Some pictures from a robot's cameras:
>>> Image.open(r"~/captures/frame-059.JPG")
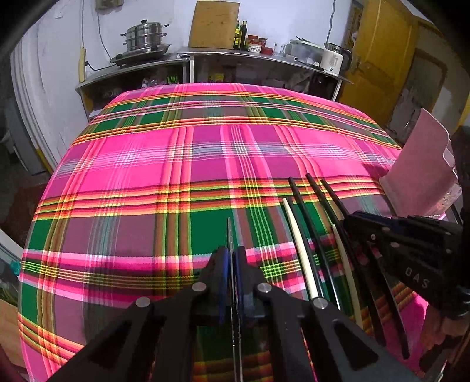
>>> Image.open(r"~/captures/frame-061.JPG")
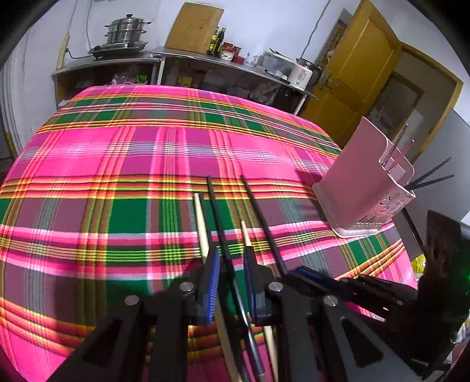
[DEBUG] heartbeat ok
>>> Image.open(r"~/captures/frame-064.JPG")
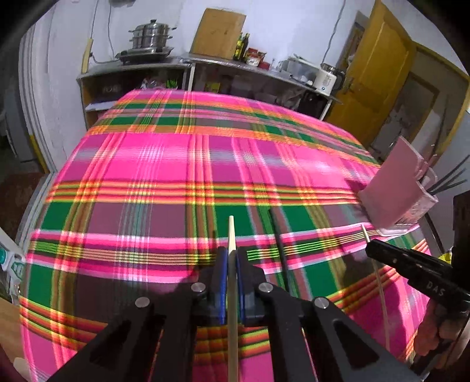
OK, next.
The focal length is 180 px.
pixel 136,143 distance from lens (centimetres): 21.5
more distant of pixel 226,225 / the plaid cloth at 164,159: plaid cloth at 164,159
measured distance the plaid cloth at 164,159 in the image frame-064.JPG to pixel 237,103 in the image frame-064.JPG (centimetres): 29.1
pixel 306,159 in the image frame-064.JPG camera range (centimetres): 28.9
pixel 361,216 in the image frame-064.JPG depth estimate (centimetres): 23.3
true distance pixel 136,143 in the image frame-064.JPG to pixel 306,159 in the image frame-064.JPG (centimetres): 27.3
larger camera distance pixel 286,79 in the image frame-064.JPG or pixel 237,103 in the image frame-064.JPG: pixel 286,79 in the image frame-064.JPG
